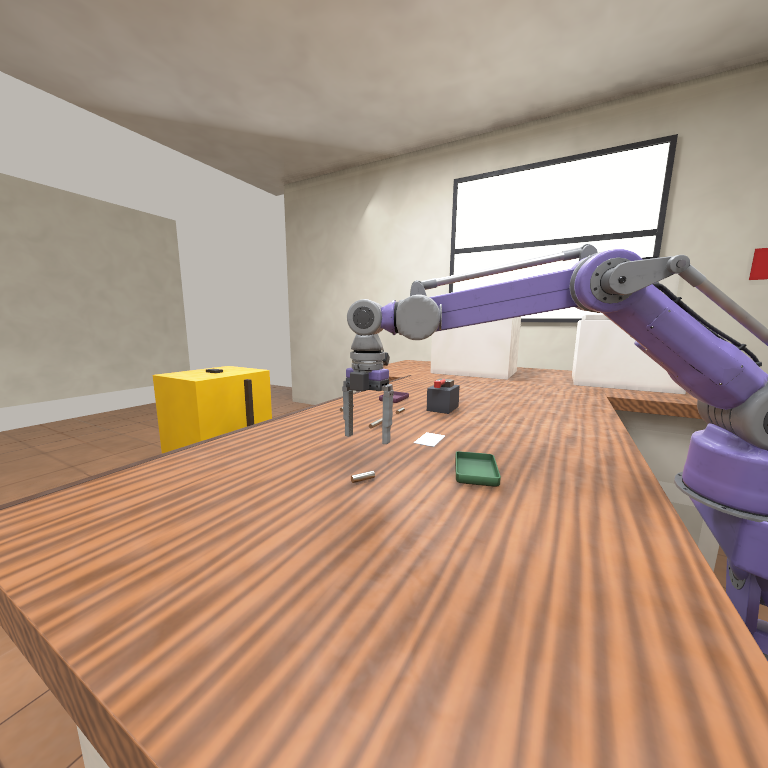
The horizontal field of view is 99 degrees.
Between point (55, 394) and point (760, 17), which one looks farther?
point (55, 394)

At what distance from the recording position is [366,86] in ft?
8.61

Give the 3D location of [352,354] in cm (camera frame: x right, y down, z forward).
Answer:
(-6.1, -5.7, 63.7)

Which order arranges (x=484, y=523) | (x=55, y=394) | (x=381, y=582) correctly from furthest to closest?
(x=55, y=394)
(x=484, y=523)
(x=381, y=582)

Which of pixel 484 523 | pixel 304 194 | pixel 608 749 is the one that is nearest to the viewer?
pixel 608 749

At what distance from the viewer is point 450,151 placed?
342.1 centimetres

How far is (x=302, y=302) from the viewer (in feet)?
15.29

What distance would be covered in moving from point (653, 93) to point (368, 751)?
4154mm

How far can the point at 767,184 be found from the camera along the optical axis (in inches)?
95.22

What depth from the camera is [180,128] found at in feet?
10.56

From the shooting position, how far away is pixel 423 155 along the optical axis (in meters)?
3.56

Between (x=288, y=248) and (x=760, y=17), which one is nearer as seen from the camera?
(x=760, y=17)

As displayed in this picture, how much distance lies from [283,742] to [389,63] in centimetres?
338.3

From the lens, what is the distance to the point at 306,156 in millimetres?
3734

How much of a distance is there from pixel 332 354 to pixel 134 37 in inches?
125.27

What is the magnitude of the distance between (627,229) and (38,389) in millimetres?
7600

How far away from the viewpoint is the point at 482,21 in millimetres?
2053

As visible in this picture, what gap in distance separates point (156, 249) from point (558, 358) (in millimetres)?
6901

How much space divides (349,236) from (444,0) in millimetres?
2386

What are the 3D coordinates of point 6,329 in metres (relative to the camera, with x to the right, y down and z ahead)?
(-5.178, -0.748, 4.491)

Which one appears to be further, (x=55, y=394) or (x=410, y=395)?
(x=55, y=394)

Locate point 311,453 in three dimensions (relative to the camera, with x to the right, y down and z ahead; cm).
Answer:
(-18.5, 17.8, 83.7)

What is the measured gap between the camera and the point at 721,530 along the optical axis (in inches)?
23.78
